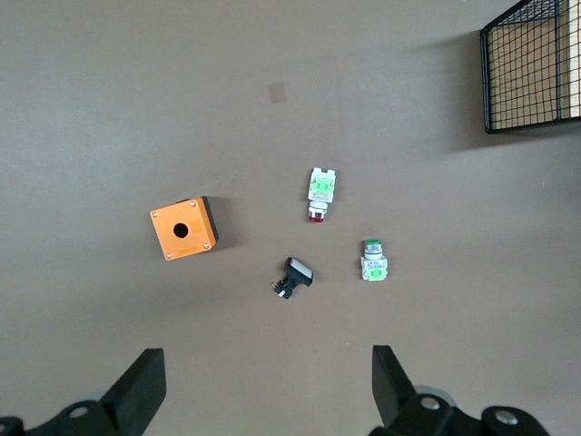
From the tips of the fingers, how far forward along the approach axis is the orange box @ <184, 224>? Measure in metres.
0.348 metres

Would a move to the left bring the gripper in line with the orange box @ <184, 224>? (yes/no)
Yes

